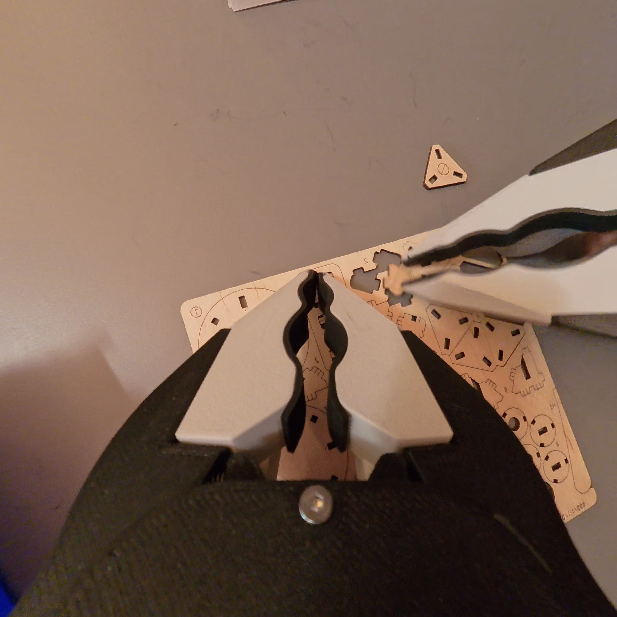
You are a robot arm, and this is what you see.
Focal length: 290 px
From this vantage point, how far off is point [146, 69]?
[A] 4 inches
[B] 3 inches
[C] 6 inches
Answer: C
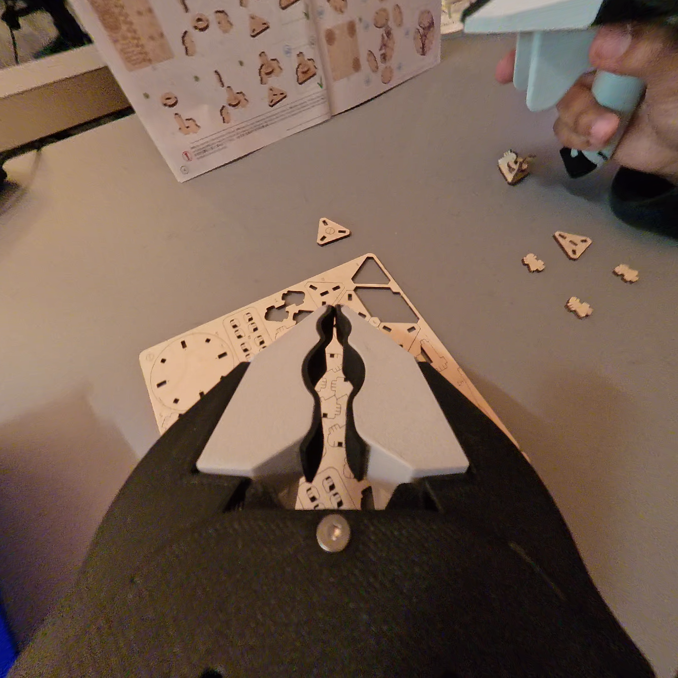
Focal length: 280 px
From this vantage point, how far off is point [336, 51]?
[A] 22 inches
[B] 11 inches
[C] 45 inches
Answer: B
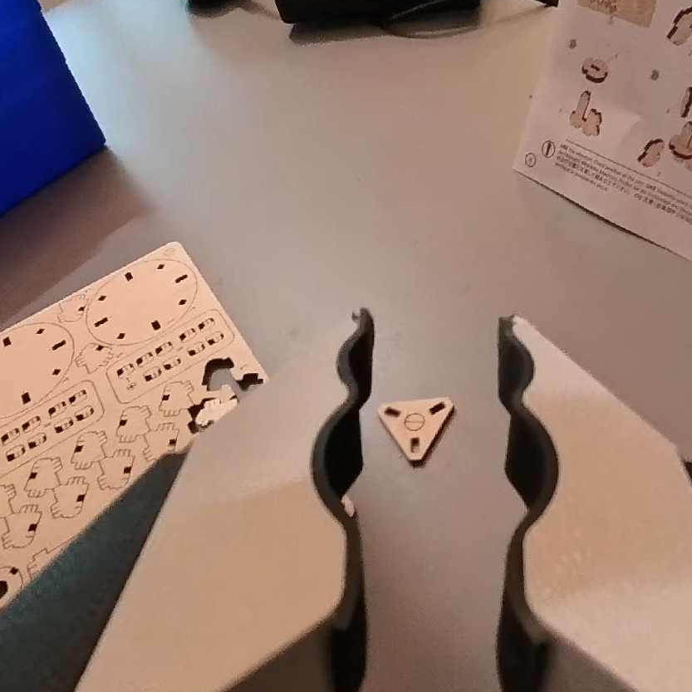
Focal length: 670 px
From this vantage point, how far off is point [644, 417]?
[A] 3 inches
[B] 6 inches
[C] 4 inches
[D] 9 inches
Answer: D
